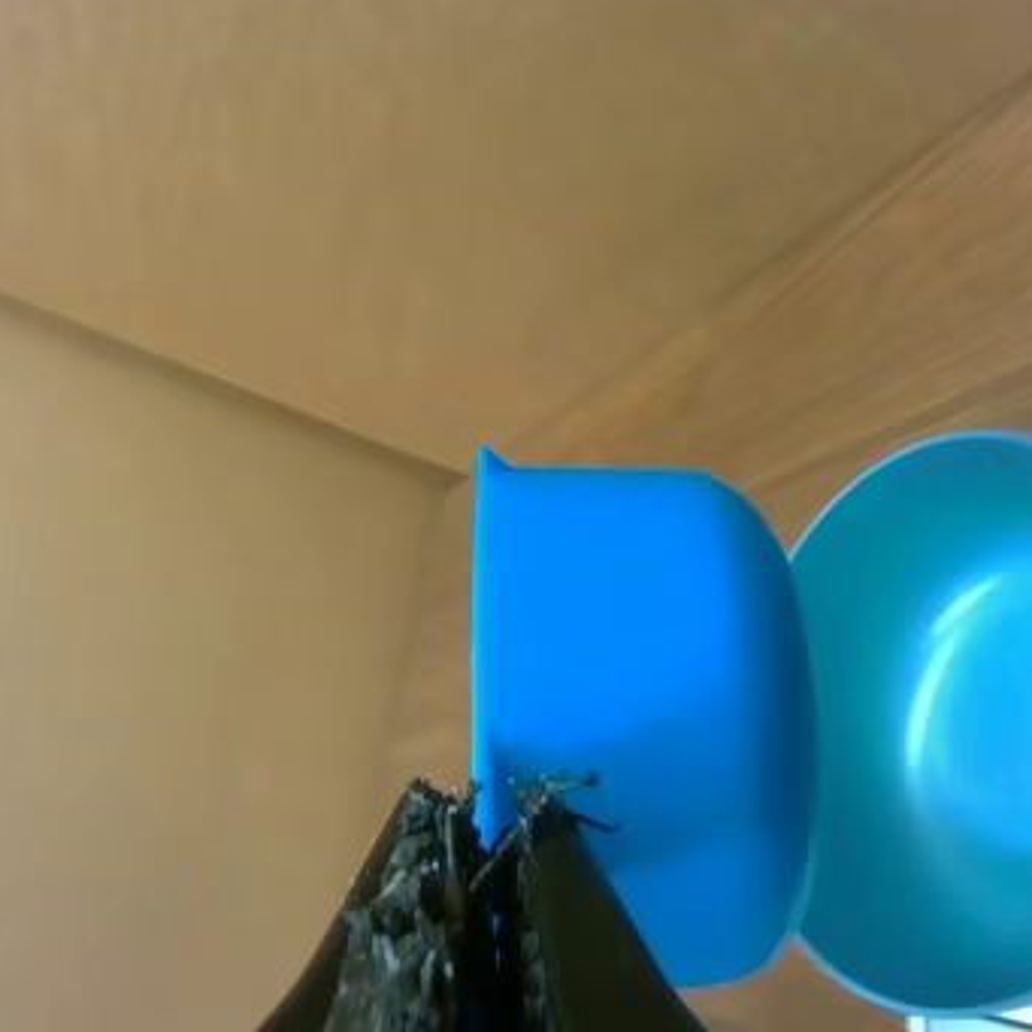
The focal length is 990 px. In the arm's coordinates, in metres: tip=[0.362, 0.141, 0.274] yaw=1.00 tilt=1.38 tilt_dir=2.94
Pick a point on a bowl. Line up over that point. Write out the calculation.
Bowl: pixel (643, 688)
Going straight down, the gripper lands at: (652, 873)
Error right in the image ~ 0.011 m
Error up in the image ~ 0.015 m
Image right, in the arm's axes = (cos(yaw), sin(yaw)) = (cos(1.00), sin(1.00)) = (0.540, 0.841)
Image up, in the arm's axes = (-sin(yaw), cos(yaw)) = (-0.841, 0.540)
Move = error right * image right + error up * image up = 0.011 * (0.540, 0.841) + 0.015 * (-0.841, 0.540) = (-0.007, 0.017) m
Target = tip + move = (0.362, 0.141) + (-0.007, 0.017) = (0.355, 0.158) m
Distance to move = sqrt((-0.007)**2 + 0.017**2) = 0.018 m
Lined up before moving (within 0.02 m)? 0.018 < 0.02, so yes
